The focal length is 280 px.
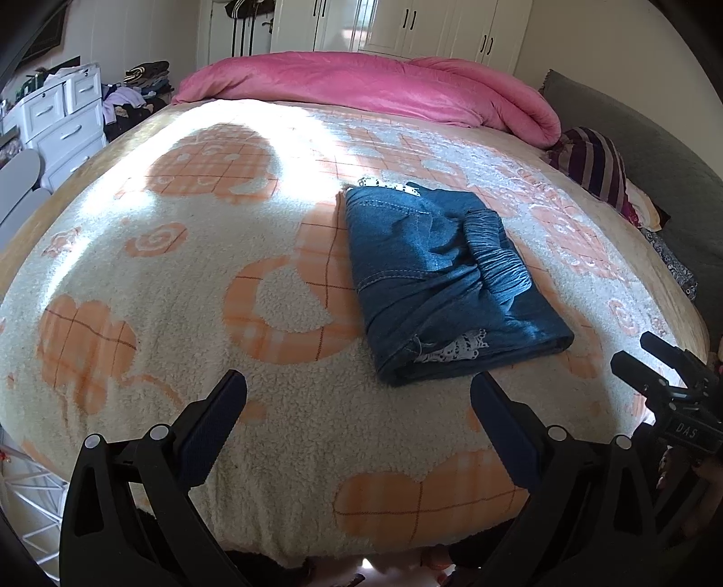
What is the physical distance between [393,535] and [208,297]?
0.670 feet

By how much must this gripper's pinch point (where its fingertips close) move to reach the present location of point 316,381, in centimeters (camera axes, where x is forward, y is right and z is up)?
(3.3, -2.6, -1.7)

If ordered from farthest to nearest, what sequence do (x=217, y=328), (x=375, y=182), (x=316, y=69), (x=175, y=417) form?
(x=316, y=69), (x=375, y=182), (x=217, y=328), (x=175, y=417)

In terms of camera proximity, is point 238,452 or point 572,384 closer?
point 238,452

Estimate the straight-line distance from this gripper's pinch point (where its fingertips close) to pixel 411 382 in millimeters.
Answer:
58

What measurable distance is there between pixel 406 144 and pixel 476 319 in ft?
1.49

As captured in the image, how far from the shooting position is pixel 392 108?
69.6 centimetres

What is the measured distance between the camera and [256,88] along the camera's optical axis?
2.020ft

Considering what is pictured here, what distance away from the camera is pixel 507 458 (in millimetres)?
70

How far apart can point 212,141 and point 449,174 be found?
0.42 meters

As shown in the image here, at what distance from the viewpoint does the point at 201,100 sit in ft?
2.12

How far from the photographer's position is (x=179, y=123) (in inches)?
17.94

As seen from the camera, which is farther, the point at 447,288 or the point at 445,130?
the point at 445,130

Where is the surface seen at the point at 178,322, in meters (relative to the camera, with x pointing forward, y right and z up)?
(0.169, -0.129, -0.018)

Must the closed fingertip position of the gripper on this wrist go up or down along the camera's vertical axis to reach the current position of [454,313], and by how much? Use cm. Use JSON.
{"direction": "up", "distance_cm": 2.5}

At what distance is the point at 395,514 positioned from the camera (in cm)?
12.2

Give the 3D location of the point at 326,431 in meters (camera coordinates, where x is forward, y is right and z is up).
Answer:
(0.145, -0.018, -0.077)

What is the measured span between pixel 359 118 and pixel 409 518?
0.73 m

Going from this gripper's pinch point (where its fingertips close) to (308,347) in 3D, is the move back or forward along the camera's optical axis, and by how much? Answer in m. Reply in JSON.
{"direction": "forward", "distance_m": 0.047}

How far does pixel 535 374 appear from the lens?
18.9 centimetres

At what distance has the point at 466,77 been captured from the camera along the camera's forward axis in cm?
86.8

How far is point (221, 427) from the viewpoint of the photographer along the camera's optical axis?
0.265 ft

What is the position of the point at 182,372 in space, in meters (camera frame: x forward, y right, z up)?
(0.147, -0.112, -0.048)

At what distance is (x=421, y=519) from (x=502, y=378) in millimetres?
117

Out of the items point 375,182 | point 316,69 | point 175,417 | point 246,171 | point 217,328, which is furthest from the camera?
point 316,69

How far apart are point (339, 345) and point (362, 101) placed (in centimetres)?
77.7

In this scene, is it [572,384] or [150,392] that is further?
[572,384]
